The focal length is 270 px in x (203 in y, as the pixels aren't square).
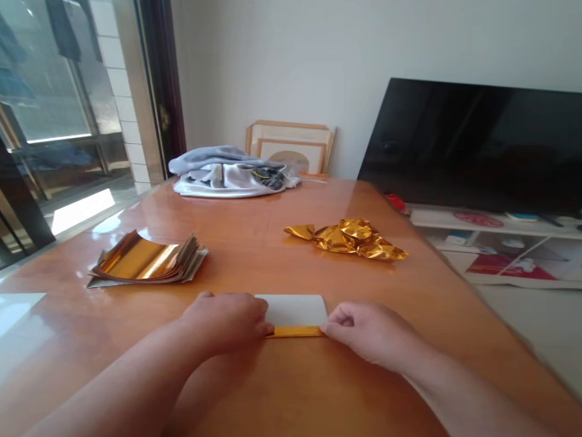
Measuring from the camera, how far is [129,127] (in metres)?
1.361

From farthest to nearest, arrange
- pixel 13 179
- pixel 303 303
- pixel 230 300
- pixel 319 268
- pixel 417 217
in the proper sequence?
pixel 417 217 → pixel 13 179 → pixel 319 268 → pixel 303 303 → pixel 230 300

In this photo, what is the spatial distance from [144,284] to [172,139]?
117.9cm

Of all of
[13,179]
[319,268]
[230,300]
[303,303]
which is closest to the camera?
[230,300]

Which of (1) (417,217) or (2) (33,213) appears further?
(1) (417,217)

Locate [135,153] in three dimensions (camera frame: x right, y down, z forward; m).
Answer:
(-0.825, -0.449, 1.417)

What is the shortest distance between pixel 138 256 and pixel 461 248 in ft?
5.433

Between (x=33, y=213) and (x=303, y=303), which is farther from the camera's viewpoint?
(x=33, y=213)

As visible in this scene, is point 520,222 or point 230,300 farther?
point 520,222

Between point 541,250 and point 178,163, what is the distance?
211.7 centimetres

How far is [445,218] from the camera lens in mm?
1491

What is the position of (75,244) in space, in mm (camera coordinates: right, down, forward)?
(-441, 71, 527)

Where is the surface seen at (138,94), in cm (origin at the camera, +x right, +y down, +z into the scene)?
(-67.4, -71.9, 120.3)

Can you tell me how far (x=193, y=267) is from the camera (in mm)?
454

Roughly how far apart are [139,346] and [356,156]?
1.456m

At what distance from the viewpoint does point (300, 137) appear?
5.230 ft

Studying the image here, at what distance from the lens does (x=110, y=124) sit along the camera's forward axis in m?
2.826

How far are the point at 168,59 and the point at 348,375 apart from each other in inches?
60.80

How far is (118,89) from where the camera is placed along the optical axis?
4.041 ft

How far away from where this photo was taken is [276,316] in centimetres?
36.8

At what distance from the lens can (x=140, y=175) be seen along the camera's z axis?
1504mm

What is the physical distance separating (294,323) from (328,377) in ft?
0.301

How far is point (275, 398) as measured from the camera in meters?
0.268
